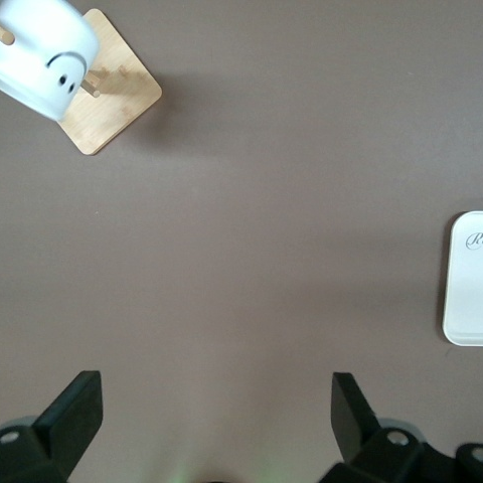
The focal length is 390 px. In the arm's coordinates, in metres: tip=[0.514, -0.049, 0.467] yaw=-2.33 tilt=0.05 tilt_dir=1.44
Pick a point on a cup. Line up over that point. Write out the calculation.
Cup: at (40, 70)
Where the gripper would land: (247, 249)
Gap right in the picture ~ -0.159 m
Gap up in the picture ~ 0.189 m
Picture right, in the arm's axes = (cos(yaw), sin(yaw)) = (cos(-2.33), sin(-2.33)) = (-0.688, -0.725)
Picture up, in the arm's axes = (-sin(yaw), cos(yaw)) = (0.725, -0.688)
Move = gap right * picture right + gap up * picture up = -0.159 * (-0.688, -0.725) + 0.189 * (0.725, -0.688) = (0.246, -0.015) m
New position = tip + move = (0.514, -0.049) + (0.246, -0.015) = (0.760, -0.064) m
Length of the move = sqrt(0.246**2 + (-0.015)**2) = 0.246 m
Lined up before moving (within 0.02 m)? 0.246 >= 0.02, so no
